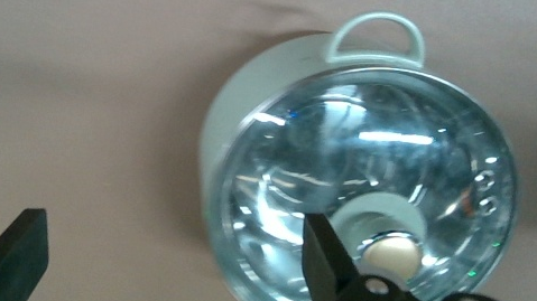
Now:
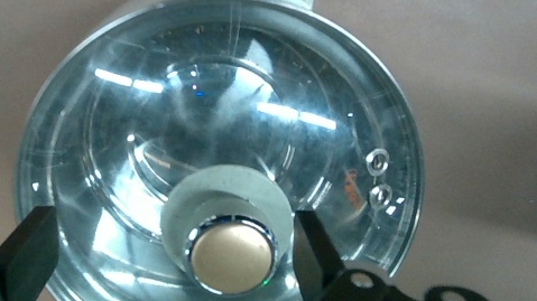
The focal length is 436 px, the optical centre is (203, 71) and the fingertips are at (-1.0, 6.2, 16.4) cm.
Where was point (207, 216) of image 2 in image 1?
[370, 231]
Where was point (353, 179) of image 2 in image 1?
[467, 195]
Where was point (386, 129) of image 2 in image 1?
[489, 156]
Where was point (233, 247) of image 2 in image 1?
[392, 253]
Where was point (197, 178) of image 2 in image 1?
[353, 203]
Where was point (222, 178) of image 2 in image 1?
[372, 202]
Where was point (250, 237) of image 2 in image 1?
[404, 245]
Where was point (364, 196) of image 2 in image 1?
[475, 207]
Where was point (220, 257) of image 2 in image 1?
[383, 260]
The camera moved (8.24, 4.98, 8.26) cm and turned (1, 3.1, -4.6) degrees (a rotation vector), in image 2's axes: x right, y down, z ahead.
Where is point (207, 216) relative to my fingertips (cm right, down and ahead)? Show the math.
Same point in image 1: (370, 231)
Lens distortion: small
Corrected for the turn = (370, 231) rotated by (-1, -3.1, 4.6) degrees = (331, 249)
Parallax in x = 331 − 207 = 124 px
Pixels from centre = 331 − 203 = 128 px
Depth = (focal length × move right − pixels from centre × move ahead) / parallax = (436 × 8.24 − 128 × 8.26) / 124 = (3592.64 − 1057.28) / 124 = 2535.36 / 124 = 20.4 cm
Right of the camera = (x − centre x) × depth / focal length = (207 − 203) × 20.4 / 436 = 0.2 cm
Down from the camera = (y − centre y) × depth / focal length = (216 − 71) × 20.4 / 436 = 6.8 cm
Offset = (right, down, depth) − fingertips = (0.2, 6.8, 20.4) − (-1.0, 6.2, 16.4) = (1.2, 0.6, 4.0) cm
Between the fingers? no
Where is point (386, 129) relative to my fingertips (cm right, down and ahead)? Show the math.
Same point in image 1: (489, 156)
Lens distortion: small
Corrected for the turn = (489, 156) rotated by (-1, -3.1, 4.6) degrees = (450, 182)
Parallax in x = 450 − 386 = 64 px
Pixels from centre = 450 − 203 = 247 px
Depth = (focal length × move right − pixels from centre × move ahead) / parallax = (436 × 8.24 − 247 × 8.26) / 64 = (3592.64 − 2040.22) / 64 = 1552.42 / 64 = 24.3 cm
Right of the camera = (x − centre x) × depth / focal length = (386 − 203) × 24.3 / 436 = 10.2 cm
Down from the camera = (y − centre y) × depth / focal length = (129 − 71) × 24.3 / 436 = 3.2 cm
Offset = (right, down, depth) − fingertips = (10.2, 3.2, 24.3) − (-1.0, 6.2, 16.4) = (11.2, -3.0, 7.9) cm
Between the fingers? no
